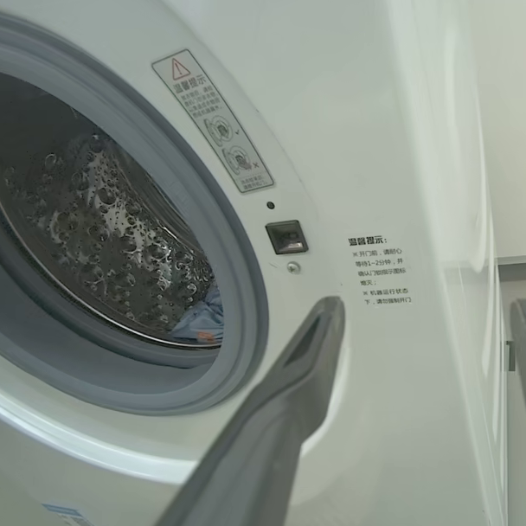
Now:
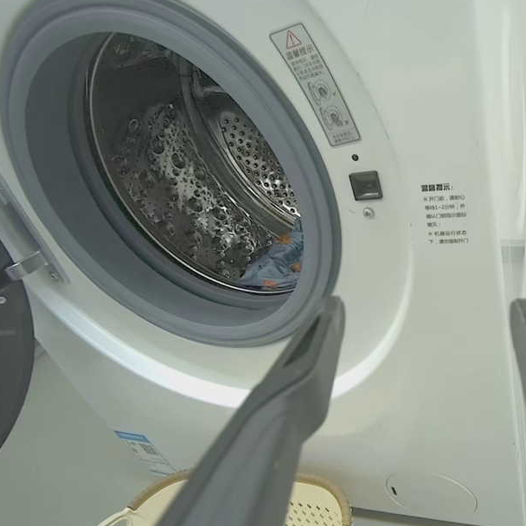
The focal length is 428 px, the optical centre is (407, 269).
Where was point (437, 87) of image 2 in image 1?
[355, 124]
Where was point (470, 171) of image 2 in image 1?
[405, 220]
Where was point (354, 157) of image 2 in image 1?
[269, 205]
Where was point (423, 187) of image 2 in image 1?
[351, 240]
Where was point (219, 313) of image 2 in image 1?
[144, 375]
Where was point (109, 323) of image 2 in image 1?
[18, 392]
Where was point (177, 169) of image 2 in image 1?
[107, 207]
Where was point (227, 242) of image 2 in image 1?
[166, 283]
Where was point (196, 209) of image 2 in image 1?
[129, 249]
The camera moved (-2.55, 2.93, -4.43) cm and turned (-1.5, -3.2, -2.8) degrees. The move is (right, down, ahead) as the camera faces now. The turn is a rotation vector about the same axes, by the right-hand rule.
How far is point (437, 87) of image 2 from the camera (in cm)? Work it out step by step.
In image 1: (355, 124)
Lens distortion: small
Without the rotation = (355, 124) rotated by (1.5, 3.2, 2.8) degrees = (386, 110)
Shift in x = 386 - 437 = -51 px
Pixels from centre = 386 - 407 = -21 px
Depth = (focal length * move right - pixels from centre * move ahead) / shift = (428 * (-2.55) - (-21) * (-4.43)) / (-51) = (-1091.4 - 93.03) / (-51) = -1184.43 / (-51) = 23.2 cm
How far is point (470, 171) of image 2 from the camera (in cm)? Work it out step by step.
In image 1: (405, 220)
Lens distortion: small
Without the rotation = (405, 220) rotated by (1.5, 3.2, 2.8) degrees = (432, 209)
Shift in x = 432 - 470 = -38 px
Pixels from centre = 432 - 407 = 25 px
Depth = (focal length * move right - pixels from centre * move ahead) / shift = (428 * (-2.55) - 25 * (-4.43)) / (-38) = (-1091.4 - (-110.75)) / (-38) = -980.65 / (-38) = 25.8 cm
